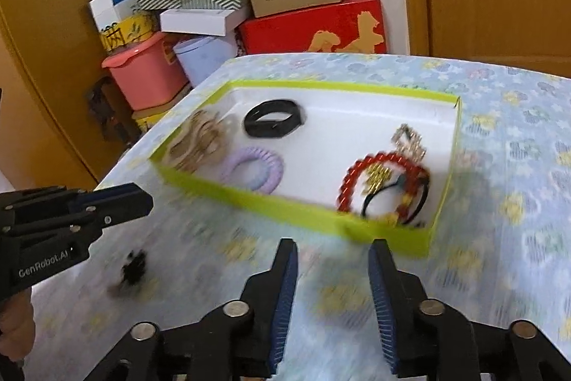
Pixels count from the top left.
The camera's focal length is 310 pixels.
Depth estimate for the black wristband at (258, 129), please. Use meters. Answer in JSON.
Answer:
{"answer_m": 0.312}
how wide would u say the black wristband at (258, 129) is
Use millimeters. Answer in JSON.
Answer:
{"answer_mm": 62}
